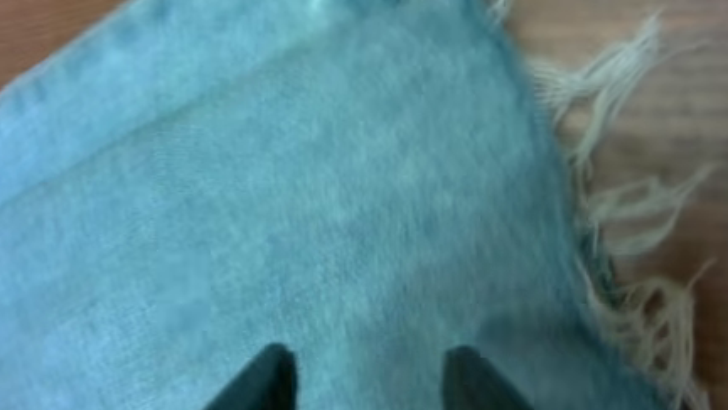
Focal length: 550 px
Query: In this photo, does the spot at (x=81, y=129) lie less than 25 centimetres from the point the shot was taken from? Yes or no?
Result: Yes.
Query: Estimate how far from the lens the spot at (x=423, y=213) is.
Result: 13.5 centimetres.
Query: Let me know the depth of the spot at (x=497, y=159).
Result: 12.8 centimetres.
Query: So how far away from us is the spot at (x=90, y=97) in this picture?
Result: 19.0 centimetres.
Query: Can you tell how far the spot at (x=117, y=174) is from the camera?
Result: 18.3 centimetres.
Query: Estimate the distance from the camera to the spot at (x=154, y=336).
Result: 17.4 centimetres.
